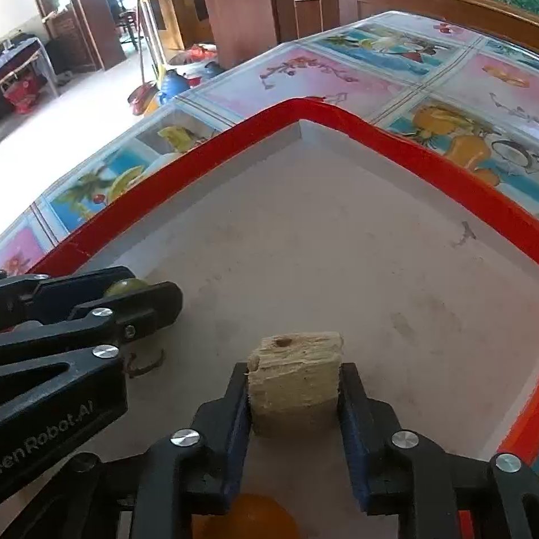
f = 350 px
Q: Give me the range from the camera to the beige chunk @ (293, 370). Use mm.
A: about 98 millimetres
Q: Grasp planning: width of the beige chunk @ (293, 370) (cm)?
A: about 2.6 centimetres
